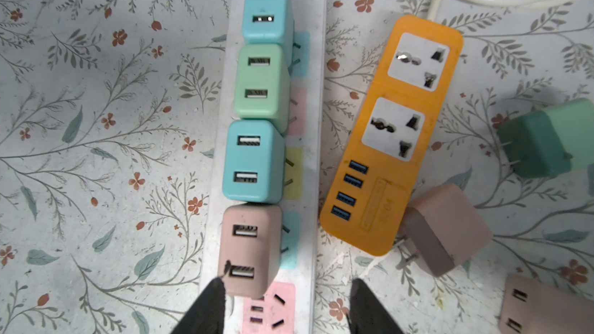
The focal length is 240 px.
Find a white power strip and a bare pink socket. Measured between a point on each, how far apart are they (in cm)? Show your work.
White power strip: pixel (311, 152), depth ~ 17.1 cm
Bare pink socket: pixel (268, 313), depth ~ 15.7 cm
Difference across the image ~ 10.1 cm
Depth difference = 17.1 - 15.7 = 1.4 cm
Distance = sqrt(difference across the image**2 + depth difference**2) = sqrt(10.1**2 + 1.4**2) = 10.2 cm
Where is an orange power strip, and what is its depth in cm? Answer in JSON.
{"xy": [391, 130], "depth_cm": 17.2}
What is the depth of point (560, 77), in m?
0.190
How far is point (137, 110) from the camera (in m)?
0.224
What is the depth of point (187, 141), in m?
0.214
